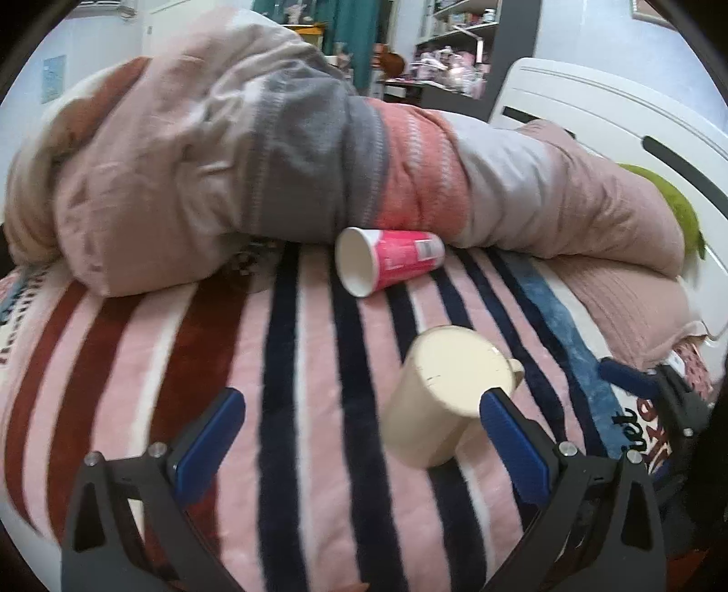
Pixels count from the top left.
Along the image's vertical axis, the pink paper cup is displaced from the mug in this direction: up.
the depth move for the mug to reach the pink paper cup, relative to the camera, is farther
